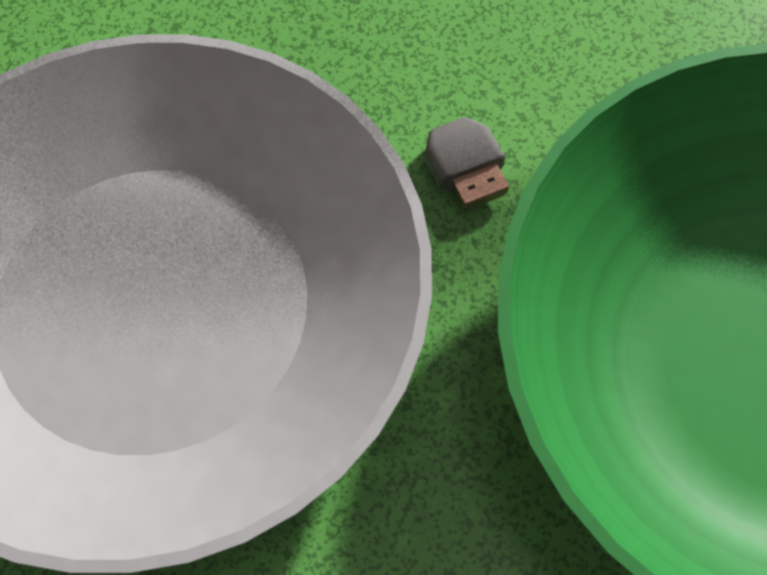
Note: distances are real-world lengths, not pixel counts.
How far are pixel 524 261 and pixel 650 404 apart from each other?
53 mm

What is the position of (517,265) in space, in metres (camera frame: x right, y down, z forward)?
(0.033, -0.005, 0.268)

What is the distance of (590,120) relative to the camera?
0.932 ft

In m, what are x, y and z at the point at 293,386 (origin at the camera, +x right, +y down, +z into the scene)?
(-0.024, 0.026, 0.285)

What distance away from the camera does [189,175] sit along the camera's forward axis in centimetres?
31.6

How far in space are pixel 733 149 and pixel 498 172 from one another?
2.61 inches

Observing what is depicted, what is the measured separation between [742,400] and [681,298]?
0.106ft

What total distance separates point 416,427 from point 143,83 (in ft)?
0.418

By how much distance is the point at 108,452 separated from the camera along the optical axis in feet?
0.919

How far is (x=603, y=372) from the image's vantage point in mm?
284

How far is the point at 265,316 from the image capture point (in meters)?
0.296

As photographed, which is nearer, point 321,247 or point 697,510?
point 697,510

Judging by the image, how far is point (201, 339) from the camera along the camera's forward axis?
294 millimetres

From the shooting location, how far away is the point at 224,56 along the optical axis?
1.023 ft

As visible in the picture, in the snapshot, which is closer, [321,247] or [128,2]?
[321,247]

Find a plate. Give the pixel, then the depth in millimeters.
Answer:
(192, 298), 299 millimeters

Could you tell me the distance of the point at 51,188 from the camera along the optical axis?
312mm
